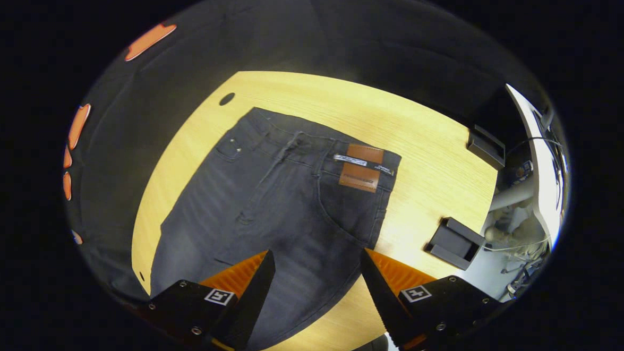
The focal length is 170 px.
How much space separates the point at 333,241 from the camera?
0.180 m

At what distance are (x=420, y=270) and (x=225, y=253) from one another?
0.886ft

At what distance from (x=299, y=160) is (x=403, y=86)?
0.736m

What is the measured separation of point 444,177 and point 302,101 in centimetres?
28.3

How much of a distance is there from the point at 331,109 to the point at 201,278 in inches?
16.13

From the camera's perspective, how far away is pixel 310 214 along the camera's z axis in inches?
7.88

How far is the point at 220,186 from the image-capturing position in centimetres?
25.7

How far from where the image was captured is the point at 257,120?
304mm

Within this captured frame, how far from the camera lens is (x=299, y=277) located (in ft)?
0.552

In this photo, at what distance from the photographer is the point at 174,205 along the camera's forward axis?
0.285 meters

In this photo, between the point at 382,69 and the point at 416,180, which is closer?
the point at 416,180

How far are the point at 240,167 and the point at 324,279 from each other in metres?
0.223

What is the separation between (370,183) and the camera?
19.5 centimetres

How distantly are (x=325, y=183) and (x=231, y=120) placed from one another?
0.281m

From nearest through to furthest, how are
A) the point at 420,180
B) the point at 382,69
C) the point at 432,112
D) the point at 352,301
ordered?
the point at 352,301, the point at 420,180, the point at 432,112, the point at 382,69

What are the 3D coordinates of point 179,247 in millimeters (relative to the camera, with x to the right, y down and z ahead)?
(-271, 161, 235)

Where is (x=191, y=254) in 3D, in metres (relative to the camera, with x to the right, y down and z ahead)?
(-0.220, 0.160, 0.220)

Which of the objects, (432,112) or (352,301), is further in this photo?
(432,112)

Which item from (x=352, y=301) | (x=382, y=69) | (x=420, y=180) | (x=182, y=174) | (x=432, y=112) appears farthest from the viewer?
(x=382, y=69)

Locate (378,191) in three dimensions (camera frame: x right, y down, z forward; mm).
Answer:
(80, 22, 191)

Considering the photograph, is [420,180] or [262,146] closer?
[420,180]

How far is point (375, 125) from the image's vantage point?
239mm

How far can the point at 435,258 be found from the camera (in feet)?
0.481
